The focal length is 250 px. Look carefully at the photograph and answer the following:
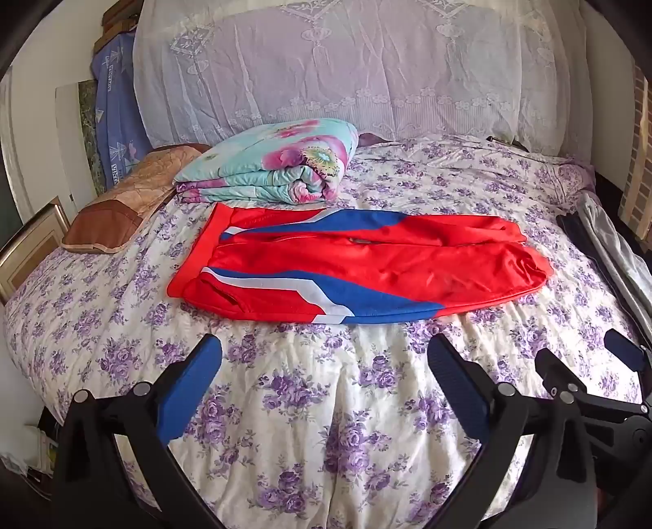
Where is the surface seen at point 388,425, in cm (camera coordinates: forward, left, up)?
(19.9, -6.1, -15.0)

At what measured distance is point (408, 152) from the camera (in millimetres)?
723

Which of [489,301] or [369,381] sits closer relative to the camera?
[369,381]

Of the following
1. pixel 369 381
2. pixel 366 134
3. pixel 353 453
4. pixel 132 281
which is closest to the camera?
pixel 353 453

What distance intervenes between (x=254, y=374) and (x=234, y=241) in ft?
0.832

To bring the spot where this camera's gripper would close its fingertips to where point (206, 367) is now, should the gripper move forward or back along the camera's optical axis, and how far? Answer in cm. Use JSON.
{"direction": "back", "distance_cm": 3.8}

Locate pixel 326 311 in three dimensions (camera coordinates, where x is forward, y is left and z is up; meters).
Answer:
(0.284, -0.003, -0.051)

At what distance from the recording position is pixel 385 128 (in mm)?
768

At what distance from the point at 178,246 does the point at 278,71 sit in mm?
683

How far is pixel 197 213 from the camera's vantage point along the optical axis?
1.762 ft

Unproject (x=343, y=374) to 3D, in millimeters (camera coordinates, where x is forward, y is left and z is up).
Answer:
(244, -21, -111)

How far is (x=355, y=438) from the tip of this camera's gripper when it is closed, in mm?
134

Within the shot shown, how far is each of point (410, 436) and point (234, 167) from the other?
60.0 centimetres

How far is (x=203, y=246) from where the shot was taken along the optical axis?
0.390 metres

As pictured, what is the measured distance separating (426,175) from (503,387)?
0.709 m

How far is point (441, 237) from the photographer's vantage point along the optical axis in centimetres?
40.7

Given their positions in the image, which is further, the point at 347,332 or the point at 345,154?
the point at 345,154

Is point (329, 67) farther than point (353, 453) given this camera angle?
Yes

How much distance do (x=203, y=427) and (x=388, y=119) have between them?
3.065ft

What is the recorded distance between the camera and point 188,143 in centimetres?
78.8

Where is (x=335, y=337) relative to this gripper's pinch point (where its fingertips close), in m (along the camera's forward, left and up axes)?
(0.145, -0.013, -0.045)

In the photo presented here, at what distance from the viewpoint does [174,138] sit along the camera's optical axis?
2.690 feet

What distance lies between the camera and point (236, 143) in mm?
635

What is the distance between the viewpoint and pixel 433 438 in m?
0.179

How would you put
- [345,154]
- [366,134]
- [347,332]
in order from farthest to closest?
[366,134], [345,154], [347,332]

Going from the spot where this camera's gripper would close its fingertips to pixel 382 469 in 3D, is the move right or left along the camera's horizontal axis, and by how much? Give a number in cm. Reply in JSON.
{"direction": "right", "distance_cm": 5.1}

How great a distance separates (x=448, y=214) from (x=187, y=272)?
0.522m
